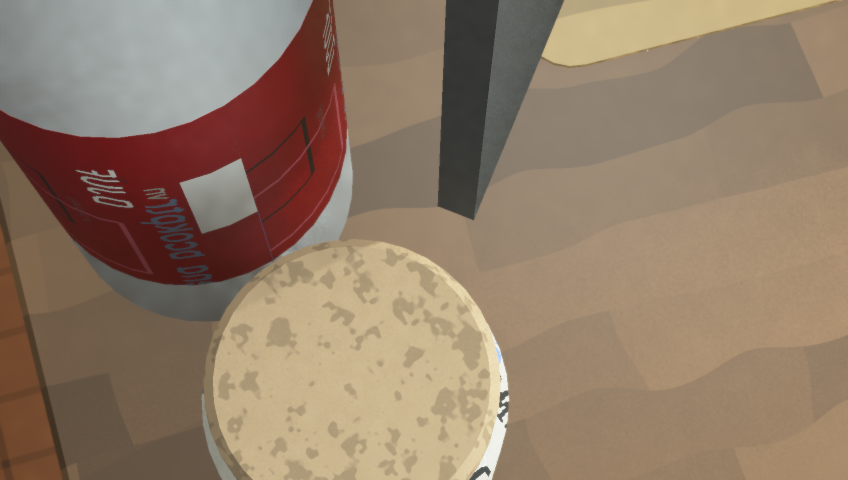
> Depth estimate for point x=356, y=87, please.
around 475 millimetres
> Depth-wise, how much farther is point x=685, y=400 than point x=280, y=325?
around 118 millimetres
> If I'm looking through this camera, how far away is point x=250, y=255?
around 407 millimetres
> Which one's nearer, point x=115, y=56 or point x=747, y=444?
point x=115, y=56
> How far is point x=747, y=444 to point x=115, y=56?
around 231 millimetres
